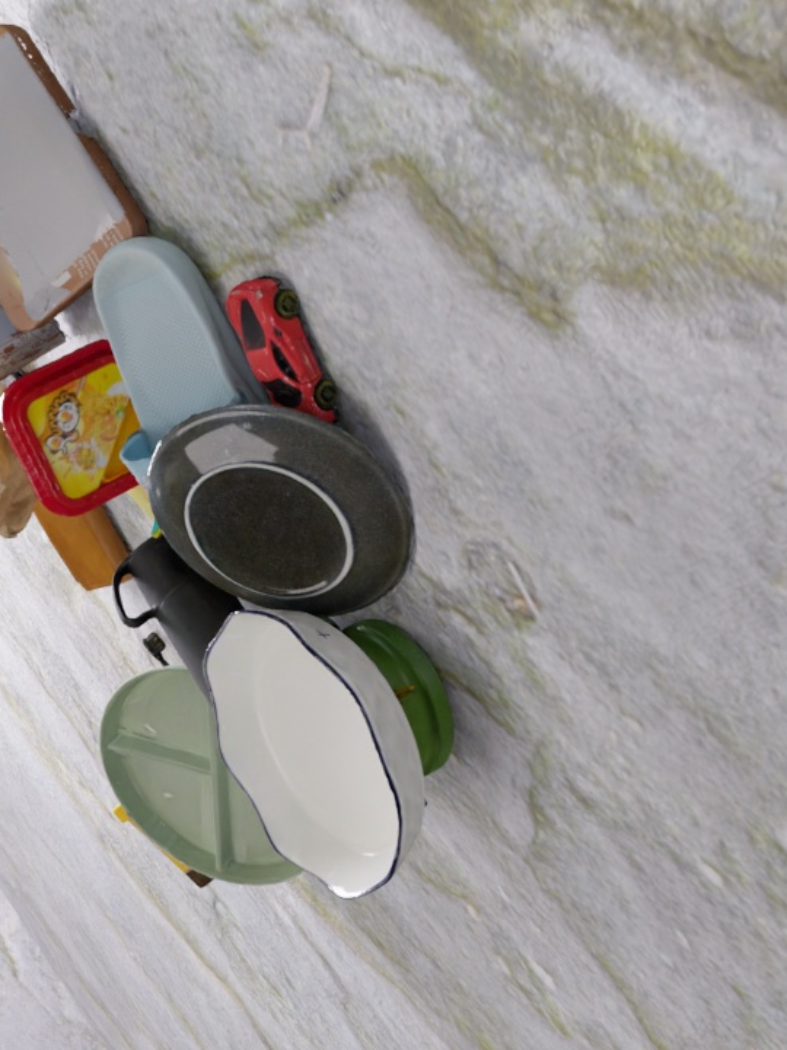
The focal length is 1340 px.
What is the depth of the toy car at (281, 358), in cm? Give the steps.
Edge pixels: (265, 276), (325, 421)
Real size ~ 9.7 cm
Apparent size = sqrt((325 - 265)**2 + (421 - 276)**2) = 157 px
Distance = focal length * real size / apparent size = 1340 * 9.7 / 157 = 82.8 cm
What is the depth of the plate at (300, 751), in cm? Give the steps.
Edge pixels: (240, 609), (392, 877)
Real size ~ 20.7 cm
Apparent size = sqrt((392 - 240)**2 + (877 - 609)**2) = 308 px
Distance = focal length * real size / apparent size = 1340 * 20.7 / 308 = 90.1 cm
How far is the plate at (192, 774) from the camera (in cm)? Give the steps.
Edge pixels: (140, 674), (257, 884)
Real size ~ 21.2 cm
Apparent size = sqrt((257 - 140)**2 + (884 - 674)**2) = 240 px
Distance = focal length * real size / apparent size = 1340 * 21.2 / 240 = 118.4 cm
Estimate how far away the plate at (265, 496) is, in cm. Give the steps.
Edge pixels: (153, 512), (411, 512)
Real size ~ 16.5 cm
Apparent size = 411 - 153 = 258 px
Distance = focal length * real size / apparent size = 1340 * 16.5 / 258 = 85.7 cm
